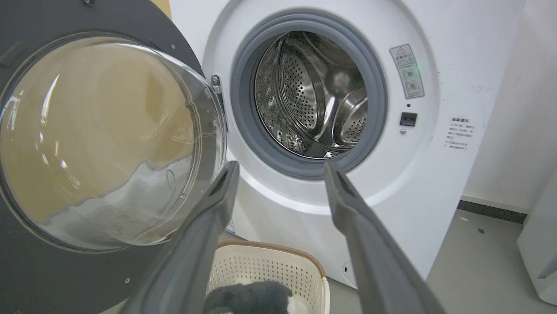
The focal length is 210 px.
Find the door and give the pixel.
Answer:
[100, 139]

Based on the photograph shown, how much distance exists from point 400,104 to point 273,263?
46.1 cm

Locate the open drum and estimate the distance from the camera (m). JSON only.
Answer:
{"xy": [313, 96], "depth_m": 0.783}

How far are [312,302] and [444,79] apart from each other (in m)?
0.498

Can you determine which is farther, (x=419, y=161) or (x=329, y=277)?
(x=329, y=277)

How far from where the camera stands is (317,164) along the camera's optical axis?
488 millimetres

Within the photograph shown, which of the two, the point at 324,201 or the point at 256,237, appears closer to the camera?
the point at 324,201

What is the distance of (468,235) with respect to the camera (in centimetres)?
70.4

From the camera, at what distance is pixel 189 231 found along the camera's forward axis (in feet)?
0.233

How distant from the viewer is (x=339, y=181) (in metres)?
0.093

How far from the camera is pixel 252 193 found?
0.583m

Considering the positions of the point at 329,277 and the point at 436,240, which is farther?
the point at 329,277

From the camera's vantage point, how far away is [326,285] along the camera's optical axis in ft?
1.380

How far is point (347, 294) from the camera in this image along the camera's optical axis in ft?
1.846

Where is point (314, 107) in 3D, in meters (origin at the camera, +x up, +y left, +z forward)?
(0.180, -0.136, 0.797)

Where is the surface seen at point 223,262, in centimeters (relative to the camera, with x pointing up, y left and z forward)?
(-27.9, 14.1, 55.3)

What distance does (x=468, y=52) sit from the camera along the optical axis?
25.9cm

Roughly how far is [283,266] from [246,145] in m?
0.318

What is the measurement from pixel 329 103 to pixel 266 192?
1.356 feet
